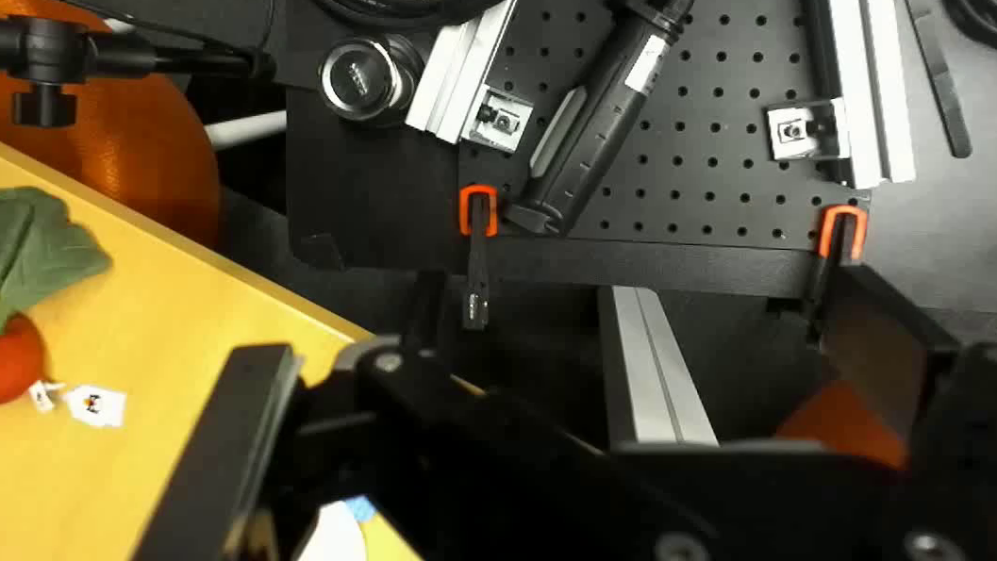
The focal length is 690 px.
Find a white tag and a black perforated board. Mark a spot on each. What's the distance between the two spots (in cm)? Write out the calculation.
White tag: at (98, 404), depth: about 61.3 cm
Black perforated board: at (697, 189), depth: about 55.8 cm
Difference across the image: about 54.9 cm
Depth difference = 61.3 - 55.8 = 5.5 cm
Total distance = sqrt(difference across the image^2 + depth difference^2) = sqrt(54.9^2 + 5.5^2) = 55.2 cm
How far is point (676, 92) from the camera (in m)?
0.55
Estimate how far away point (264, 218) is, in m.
1.48
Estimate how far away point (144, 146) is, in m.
0.72
